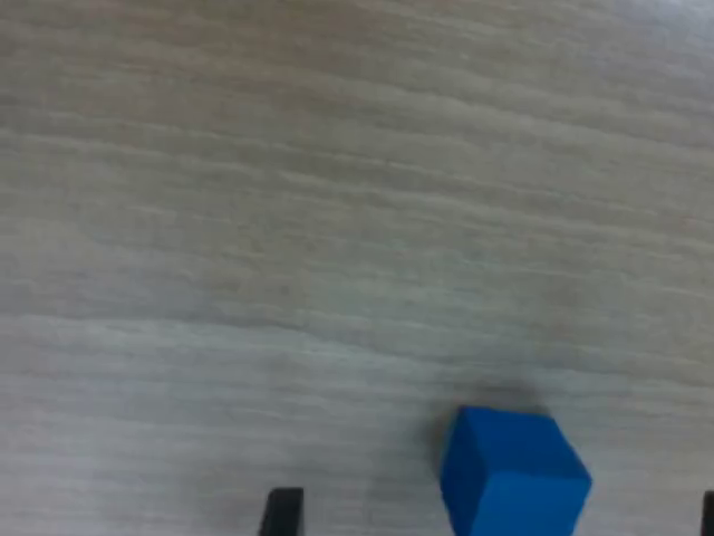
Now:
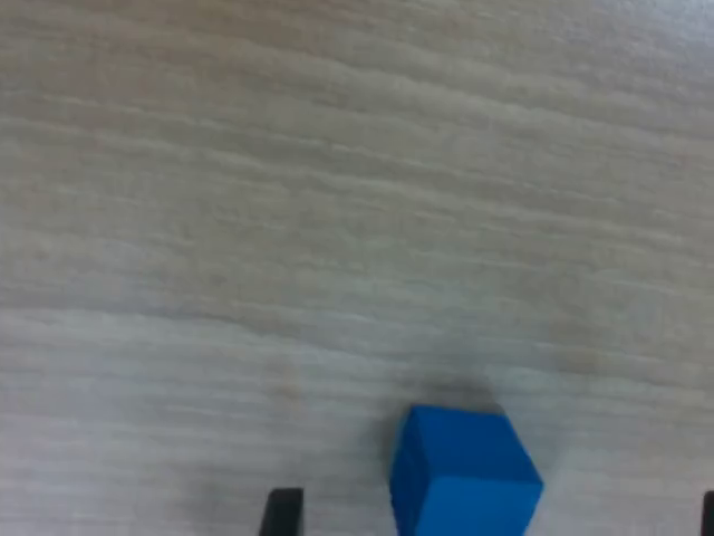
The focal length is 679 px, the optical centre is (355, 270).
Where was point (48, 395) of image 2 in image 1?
[126, 400]
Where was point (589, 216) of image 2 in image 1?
[630, 225]
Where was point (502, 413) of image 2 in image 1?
[548, 415]
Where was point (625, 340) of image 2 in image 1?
[664, 342]
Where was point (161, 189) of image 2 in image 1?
[235, 206]
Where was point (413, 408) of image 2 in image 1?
[462, 409]
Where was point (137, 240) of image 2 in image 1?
[212, 254]
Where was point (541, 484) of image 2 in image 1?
[590, 481]
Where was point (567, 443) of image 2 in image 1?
[609, 443]
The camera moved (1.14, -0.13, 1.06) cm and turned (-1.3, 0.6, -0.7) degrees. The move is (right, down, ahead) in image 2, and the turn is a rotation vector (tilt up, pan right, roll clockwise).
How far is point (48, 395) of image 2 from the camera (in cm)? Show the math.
Same point in image 1: (126, 400)
Lens distortion: small
With the camera's turn undone = (126, 400) rotated by (1.3, -0.6, 0.7) degrees = (118, 382)
Shift in x = 118 − 48 = 70 px
Pixels from centre = 118 − 355 = -237 px
Depth = (focal length × move right − pixels from centre × move ahead) ÷ shift = (679 × 1.14 − (-237) × 1.06) ÷ 70 = (774.06 − (-251.22)) ÷ 70 = 1025.28 ÷ 70 = 14.6 cm
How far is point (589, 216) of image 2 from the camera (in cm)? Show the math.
Same point in image 1: (630, 225)
Lens distortion: small
With the camera's turn undone = (630, 225) rotated by (1.3, -0.6, 0.7) degrees = (623, 213)
Shift in x = 623 − 589 = 34 px
Pixels from centre = 623 − 355 = 268 px
Depth = (focal length × move right − pixels from centre × move ahead) ÷ shift = (679 × 1.14 − 268 × 1.06) ÷ 34 = (774.06 − 284.08) ÷ 34 = 489.98 ÷ 34 = 14.4 cm
